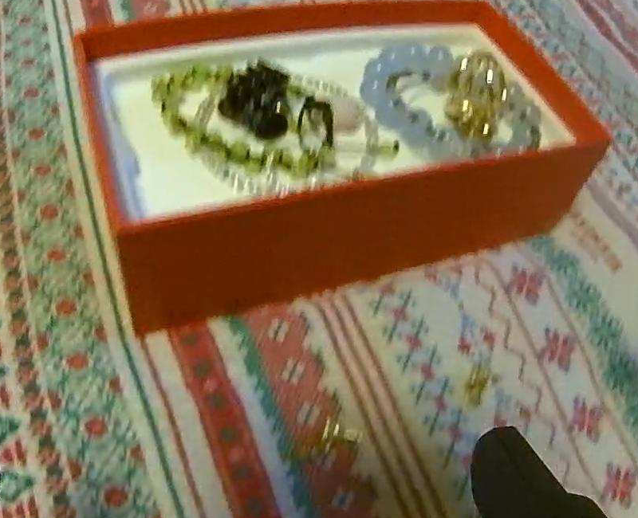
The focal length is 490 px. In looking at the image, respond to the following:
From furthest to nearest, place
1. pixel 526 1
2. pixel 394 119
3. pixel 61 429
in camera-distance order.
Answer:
pixel 526 1 → pixel 394 119 → pixel 61 429

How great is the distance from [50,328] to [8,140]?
0.089 metres

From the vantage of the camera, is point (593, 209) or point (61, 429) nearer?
point (61, 429)

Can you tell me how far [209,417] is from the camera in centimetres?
17.1

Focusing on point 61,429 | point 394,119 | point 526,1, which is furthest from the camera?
point 526,1

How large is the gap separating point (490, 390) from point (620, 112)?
0.196 metres

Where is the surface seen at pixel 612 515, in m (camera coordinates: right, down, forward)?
(0.108, 0.090, 0.173)

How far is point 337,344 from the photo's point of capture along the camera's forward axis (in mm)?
192

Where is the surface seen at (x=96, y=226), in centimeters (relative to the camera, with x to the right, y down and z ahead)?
(-8.1, -1.2, 19.8)

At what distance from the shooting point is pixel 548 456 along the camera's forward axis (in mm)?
182

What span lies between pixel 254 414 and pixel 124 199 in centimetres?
7.8

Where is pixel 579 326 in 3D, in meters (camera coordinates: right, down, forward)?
(0.104, 0.026, 0.211)

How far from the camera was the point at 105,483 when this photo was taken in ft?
0.502

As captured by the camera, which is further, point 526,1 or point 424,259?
point 526,1

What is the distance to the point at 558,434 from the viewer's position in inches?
7.33

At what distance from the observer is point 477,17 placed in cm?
24.2

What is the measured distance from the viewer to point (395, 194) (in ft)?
0.558

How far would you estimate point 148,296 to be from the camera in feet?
0.541

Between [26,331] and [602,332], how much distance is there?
0.214 m

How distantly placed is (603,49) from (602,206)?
136 mm

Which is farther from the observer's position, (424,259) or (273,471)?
(424,259)

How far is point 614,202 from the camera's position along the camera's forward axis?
0.250 metres

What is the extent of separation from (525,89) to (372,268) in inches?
4.08
